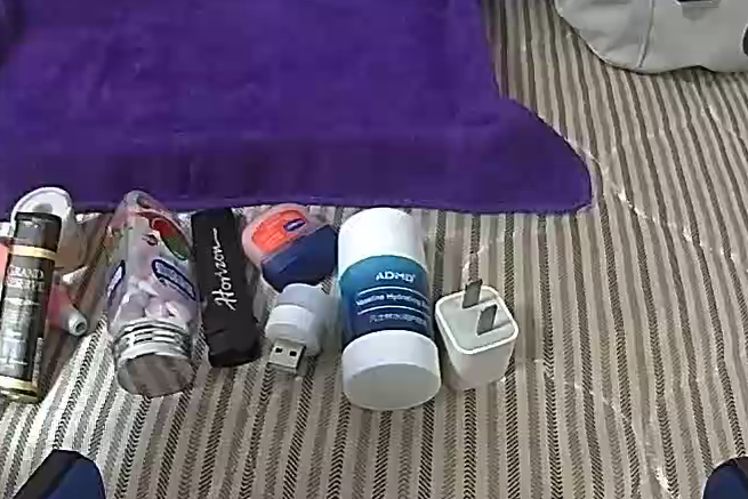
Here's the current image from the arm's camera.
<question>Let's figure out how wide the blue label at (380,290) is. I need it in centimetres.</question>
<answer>3.3 centimetres</answer>
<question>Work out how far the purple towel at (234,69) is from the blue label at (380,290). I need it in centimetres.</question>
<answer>19.9 centimetres</answer>
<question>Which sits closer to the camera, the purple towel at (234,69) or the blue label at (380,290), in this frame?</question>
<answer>the blue label</answer>
